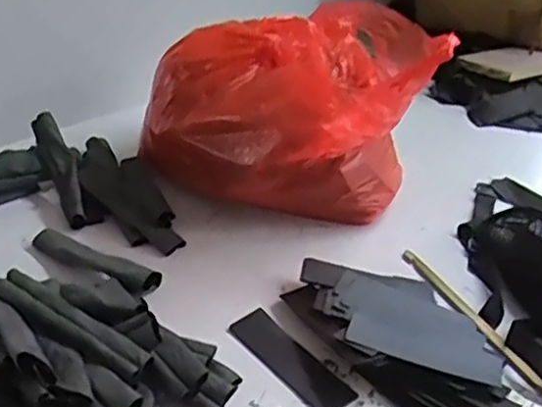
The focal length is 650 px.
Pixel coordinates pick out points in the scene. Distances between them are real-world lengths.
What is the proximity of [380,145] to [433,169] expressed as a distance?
45.3 centimetres

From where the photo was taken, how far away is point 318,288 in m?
0.731

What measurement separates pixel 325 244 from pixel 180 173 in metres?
0.217

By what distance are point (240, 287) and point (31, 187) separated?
33.6cm

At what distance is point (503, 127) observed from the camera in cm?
120.9

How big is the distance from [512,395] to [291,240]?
12.18 inches

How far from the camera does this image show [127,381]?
56.4 centimetres

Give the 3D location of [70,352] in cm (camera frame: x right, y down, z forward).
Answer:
(-17.8, 13.2, 58.0)

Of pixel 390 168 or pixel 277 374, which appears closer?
pixel 277 374

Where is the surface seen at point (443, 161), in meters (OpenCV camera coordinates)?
(0.336, -0.082, 1.274)

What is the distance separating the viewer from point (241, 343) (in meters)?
0.690

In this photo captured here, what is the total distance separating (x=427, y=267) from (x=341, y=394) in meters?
0.238

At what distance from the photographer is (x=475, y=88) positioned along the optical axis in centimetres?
122.4

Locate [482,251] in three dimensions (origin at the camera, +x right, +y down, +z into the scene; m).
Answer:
(0.271, 0.061, 0.839)

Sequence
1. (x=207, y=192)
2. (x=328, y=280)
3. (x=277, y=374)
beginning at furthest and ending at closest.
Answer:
1. (x=207, y=192)
2. (x=328, y=280)
3. (x=277, y=374)

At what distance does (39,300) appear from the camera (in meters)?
0.626

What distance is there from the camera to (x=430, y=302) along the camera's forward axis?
0.748 meters

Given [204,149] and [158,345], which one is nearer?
[158,345]

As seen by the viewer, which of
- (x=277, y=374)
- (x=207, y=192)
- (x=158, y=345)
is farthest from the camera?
(x=207, y=192)

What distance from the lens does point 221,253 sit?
2.661ft

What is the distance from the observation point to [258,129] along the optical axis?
76.2 centimetres

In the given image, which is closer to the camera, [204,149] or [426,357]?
[426,357]

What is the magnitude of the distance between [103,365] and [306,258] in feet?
0.943
